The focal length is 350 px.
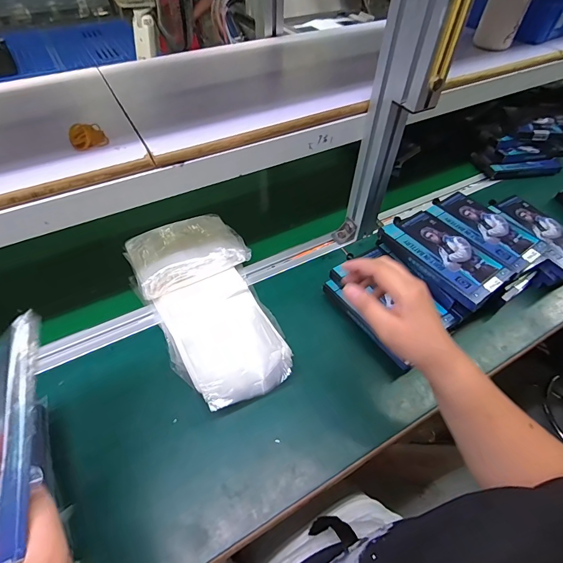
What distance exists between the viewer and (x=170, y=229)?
58.9 centimetres

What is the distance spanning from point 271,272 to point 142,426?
29.5 cm

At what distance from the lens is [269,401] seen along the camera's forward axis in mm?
451

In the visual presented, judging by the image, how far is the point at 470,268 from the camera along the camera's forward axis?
0.490 m

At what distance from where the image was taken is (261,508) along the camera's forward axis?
375 mm

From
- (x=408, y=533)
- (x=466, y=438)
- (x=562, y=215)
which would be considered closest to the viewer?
(x=408, y=533)

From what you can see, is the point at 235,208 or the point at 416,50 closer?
the point at 416,50

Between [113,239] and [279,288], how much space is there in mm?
422

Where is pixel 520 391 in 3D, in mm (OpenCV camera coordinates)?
(757, 347, 1097)

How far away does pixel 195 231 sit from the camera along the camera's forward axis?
580 millimetres

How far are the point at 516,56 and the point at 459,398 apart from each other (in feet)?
2.192

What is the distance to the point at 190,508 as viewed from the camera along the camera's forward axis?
377mm

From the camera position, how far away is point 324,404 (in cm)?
45.5

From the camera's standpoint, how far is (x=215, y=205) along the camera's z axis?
3.029 feet

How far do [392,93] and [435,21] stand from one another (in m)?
0.091

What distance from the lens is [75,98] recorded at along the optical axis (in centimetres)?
54.6

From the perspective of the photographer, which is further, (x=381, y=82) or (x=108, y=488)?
(x=381, y=82)

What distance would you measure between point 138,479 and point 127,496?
1.8 cm

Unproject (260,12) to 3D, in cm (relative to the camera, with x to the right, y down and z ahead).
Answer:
(-4.0, -49.8, 64.1)

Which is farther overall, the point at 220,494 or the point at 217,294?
the point at 217,294

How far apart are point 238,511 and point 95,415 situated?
207mm

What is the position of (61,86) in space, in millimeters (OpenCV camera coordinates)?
(-337, -299, 531)

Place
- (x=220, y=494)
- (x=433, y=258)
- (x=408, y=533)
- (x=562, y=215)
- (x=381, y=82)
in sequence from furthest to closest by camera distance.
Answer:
1. (x=562, y=215)
2. (x=433, y=258)
3. (x=381, y=82)
4. (x=220, y=494)
5. (x=408, y=533)
